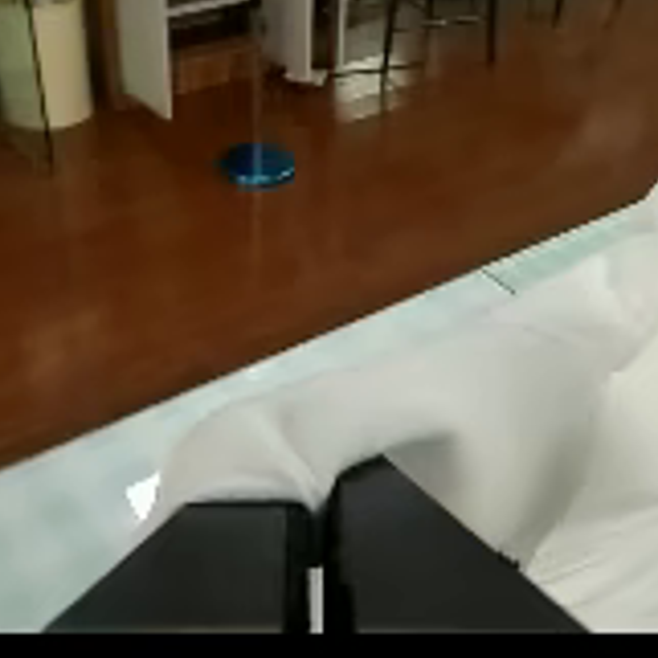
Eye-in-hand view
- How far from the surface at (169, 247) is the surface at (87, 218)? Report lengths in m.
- ~0.27 m.
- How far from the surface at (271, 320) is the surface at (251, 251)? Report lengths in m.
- ~0.29 m.
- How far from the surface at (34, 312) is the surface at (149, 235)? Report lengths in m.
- ~0.42 m.
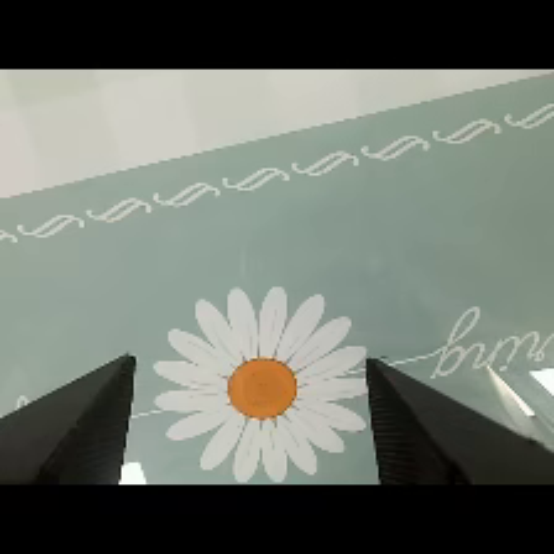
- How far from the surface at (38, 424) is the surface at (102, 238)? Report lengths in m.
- ~0.23 m.
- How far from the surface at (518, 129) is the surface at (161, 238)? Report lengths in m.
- ~0.18 m.
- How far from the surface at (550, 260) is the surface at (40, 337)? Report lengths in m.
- ~0.27 m.
